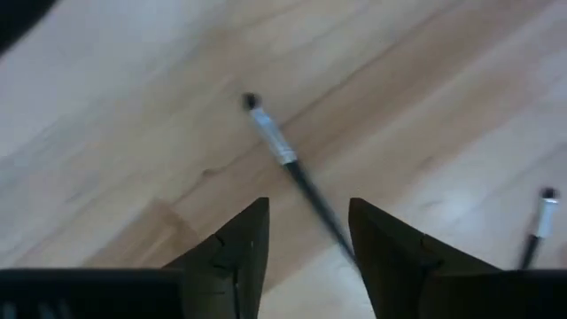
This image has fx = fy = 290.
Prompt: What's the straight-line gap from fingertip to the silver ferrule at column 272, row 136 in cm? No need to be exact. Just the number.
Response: 4

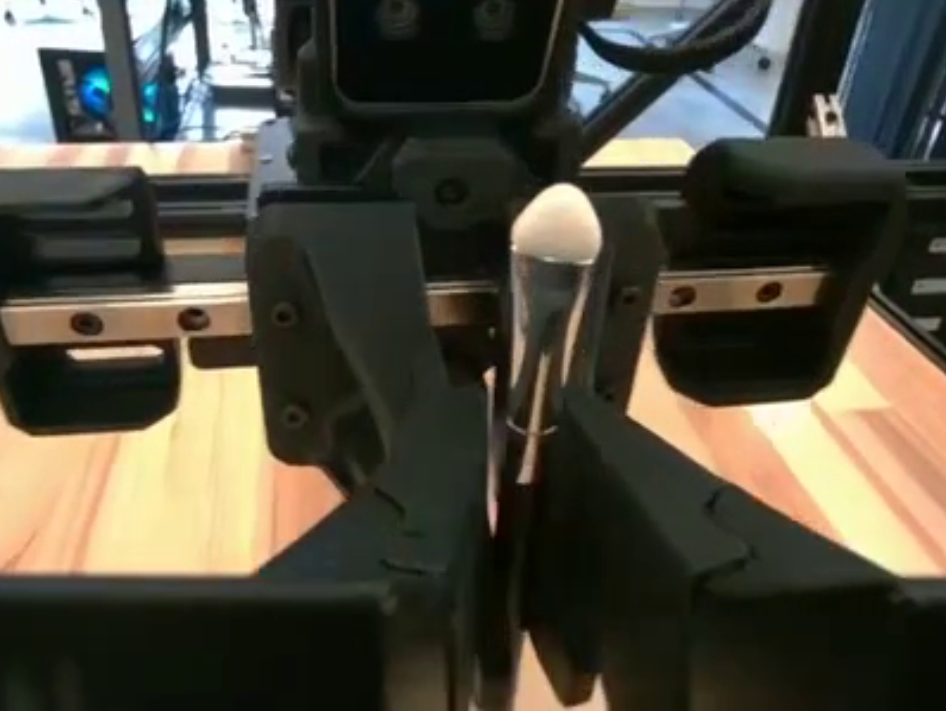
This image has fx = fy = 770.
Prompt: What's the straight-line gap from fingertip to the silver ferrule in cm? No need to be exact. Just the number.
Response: 3

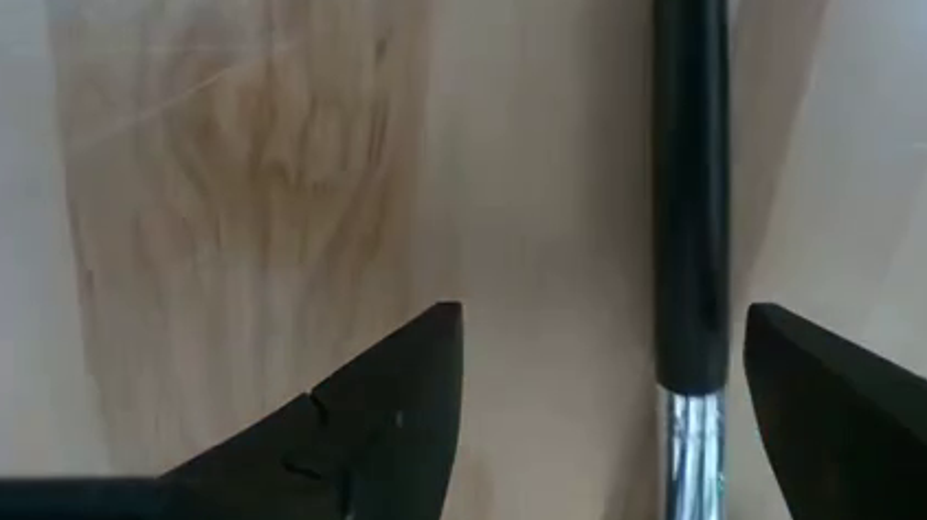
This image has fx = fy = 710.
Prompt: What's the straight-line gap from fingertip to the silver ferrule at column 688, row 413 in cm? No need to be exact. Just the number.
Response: 3

